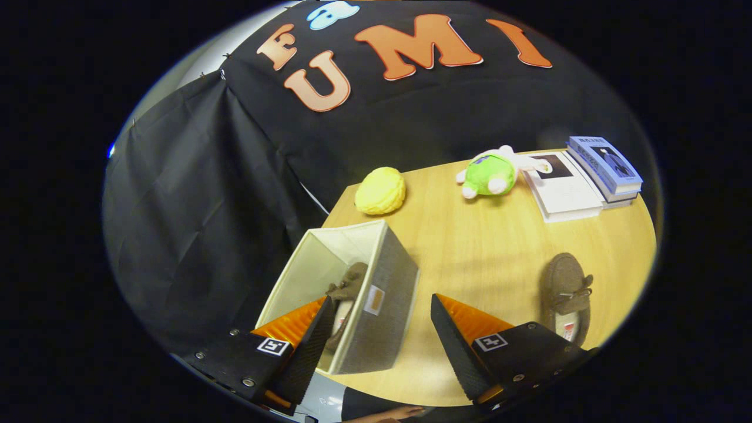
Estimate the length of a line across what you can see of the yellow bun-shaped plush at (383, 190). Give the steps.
Actual size ≈ 13.7 cm
Edges: (357, 190), (405, 190)
Apparent size = 405 - 357 = 48 px
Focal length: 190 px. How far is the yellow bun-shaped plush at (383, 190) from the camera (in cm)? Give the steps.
Depth = focal length × actual size / apparent size = 190 × 13.7 / 48 = 54.2 cm
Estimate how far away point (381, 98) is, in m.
0.565
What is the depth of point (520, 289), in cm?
24.5
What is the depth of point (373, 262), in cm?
23.3
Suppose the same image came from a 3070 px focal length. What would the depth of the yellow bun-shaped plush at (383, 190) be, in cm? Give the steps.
Depth = focal length × actual size / apparent size = 3070 × 13.7 / 48 = 876.2 cm
